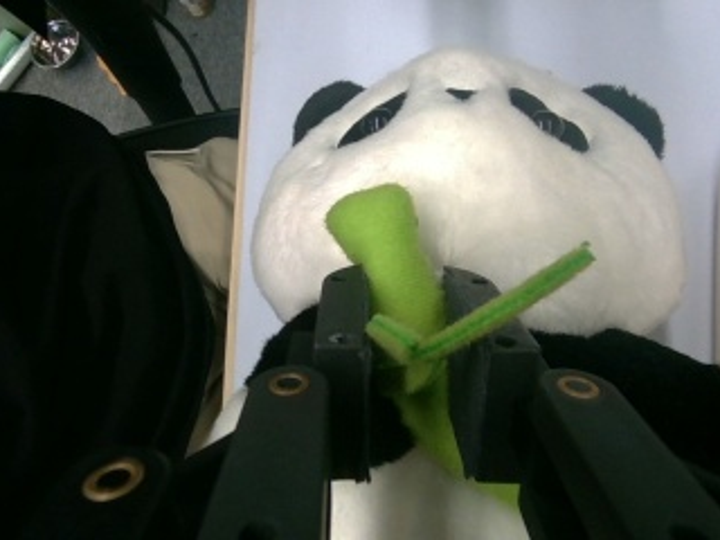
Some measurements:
Depth reading at the point at 136,230? Measure in centimetres. -> approx. 34.2 centimetres
Depth reading at the point at 187,282? Measure in centimetres. -> approx. 36.0 centimetres
Depth reading at the point at 73,448? Measure in centimetres. -> approx. 30.0 centimetres
Depth reading at the point at 518,266? Measure in centimetres. -> approx. 11.4 centimetres
Depth reading at the point at 475,496? Measure in centimetres. -> approx. 9.5 centimetres
Depth reading at the point at 446,176? Measure in centimetres. -> approx. 11.7 centimetres
